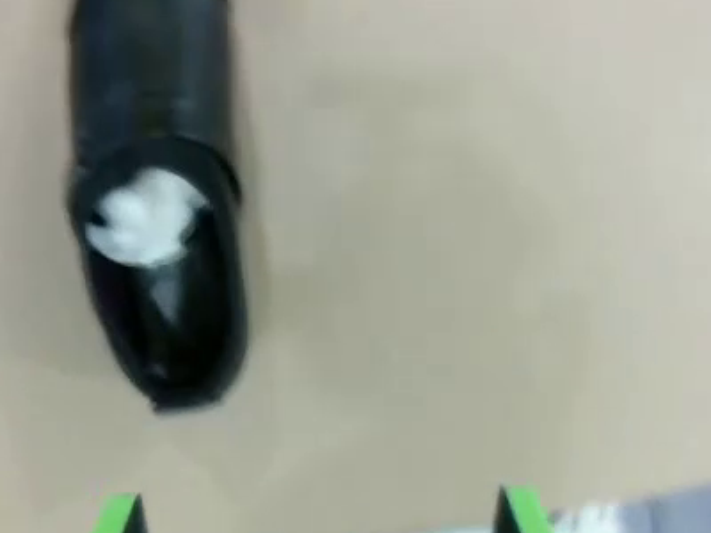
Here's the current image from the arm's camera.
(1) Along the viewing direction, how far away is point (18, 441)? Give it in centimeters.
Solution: 35.3cm
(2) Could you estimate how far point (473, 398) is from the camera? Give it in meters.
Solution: 0.392m
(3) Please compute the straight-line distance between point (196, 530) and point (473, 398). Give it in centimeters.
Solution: 19.6cm
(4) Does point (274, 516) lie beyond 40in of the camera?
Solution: nope
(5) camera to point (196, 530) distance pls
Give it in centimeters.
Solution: 38.1cm
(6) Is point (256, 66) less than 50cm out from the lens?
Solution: yep
